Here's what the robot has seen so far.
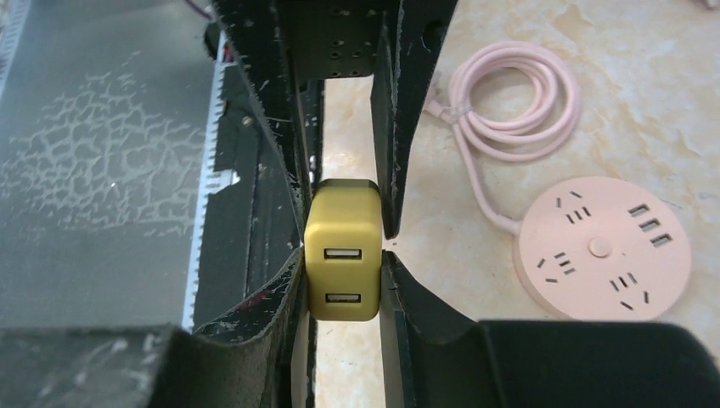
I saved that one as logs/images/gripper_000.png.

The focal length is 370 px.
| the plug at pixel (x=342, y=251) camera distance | 0.120 metres |
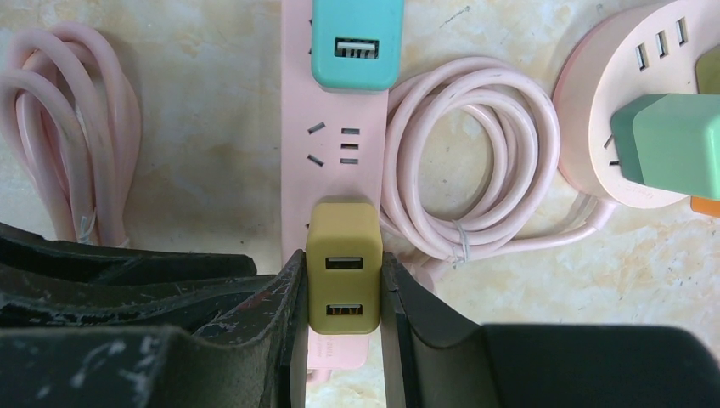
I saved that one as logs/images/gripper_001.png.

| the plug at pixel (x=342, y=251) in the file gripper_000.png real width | 0.025 metres |
